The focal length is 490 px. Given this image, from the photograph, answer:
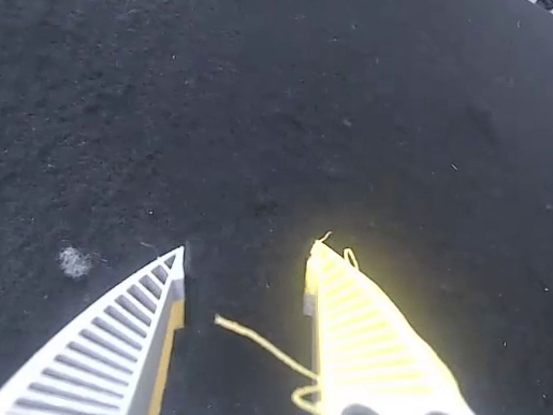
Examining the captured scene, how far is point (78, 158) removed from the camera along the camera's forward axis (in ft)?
0.622

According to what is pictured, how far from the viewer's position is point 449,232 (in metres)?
0.243

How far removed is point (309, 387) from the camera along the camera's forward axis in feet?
0.596

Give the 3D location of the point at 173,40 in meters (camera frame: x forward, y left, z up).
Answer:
(0.234, 0.050, 0.081)

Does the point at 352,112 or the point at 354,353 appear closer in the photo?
the point at 354,353

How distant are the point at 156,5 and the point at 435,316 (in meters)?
0.197

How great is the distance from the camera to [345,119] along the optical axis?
252 mm

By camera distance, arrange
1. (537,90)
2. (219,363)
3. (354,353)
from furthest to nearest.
(537,90), (219,363), (354,353)

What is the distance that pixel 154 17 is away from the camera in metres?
0.236

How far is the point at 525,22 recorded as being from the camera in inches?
14.24

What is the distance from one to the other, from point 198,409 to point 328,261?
0.246 feet

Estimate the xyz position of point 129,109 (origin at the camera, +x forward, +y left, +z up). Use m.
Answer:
(0.208, 0.064, 0.043)

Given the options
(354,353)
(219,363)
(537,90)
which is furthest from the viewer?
(537,90)

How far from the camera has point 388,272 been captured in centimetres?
21.9

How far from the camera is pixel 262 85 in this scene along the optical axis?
0.242 m

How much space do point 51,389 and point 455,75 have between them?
286mm

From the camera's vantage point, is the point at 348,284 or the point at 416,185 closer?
the point at 348,284

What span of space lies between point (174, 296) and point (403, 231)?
0.140 metres

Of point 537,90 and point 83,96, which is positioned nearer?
point 83,96

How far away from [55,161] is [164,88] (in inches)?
2.39

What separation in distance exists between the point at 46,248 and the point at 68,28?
0.106m

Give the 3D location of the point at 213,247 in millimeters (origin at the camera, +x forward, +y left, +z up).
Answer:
(194, 25, -16)

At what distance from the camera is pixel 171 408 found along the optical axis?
0.163m
